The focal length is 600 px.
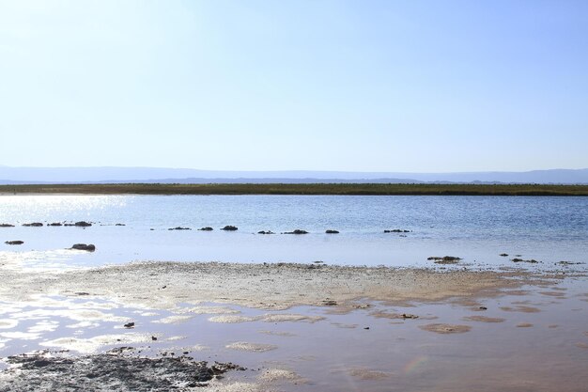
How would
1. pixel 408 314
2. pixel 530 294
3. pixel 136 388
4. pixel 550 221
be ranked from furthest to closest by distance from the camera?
pixel 550 221 → pixel 530 294 → pixel 408 314 → pixel 136 388

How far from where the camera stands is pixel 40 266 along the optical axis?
27.3 metres

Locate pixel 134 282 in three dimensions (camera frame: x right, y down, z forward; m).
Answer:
(-6.11, 3.32, 22.91)

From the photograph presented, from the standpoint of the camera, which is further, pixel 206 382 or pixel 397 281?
pixel 397 281

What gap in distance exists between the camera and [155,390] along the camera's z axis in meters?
10.5

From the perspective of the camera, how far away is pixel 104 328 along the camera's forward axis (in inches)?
604

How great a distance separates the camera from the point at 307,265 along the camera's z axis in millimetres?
28141

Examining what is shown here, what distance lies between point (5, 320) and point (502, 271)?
2022cm

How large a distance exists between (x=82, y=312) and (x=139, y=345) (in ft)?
14.3

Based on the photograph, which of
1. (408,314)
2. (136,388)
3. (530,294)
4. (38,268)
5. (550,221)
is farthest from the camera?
(550,221)

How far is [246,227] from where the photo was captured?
177ft

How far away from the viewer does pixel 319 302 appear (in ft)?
63.6

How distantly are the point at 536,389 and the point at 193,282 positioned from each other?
1466 centimetres

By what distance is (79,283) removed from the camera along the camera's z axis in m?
22.5

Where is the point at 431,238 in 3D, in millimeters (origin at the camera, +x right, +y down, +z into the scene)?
(10160, 3121, 44062)

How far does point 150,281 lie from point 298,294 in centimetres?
627

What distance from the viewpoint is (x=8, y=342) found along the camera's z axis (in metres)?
13.8

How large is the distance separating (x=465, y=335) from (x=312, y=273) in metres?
11.4

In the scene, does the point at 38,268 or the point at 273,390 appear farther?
the point at 38,268

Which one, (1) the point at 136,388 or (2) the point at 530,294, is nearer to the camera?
(1) the point at 136,388

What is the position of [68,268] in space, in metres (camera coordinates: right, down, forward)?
(-10.12, 3.24, 26.73)

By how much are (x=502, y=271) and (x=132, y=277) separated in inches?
635

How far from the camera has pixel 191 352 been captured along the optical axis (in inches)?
523
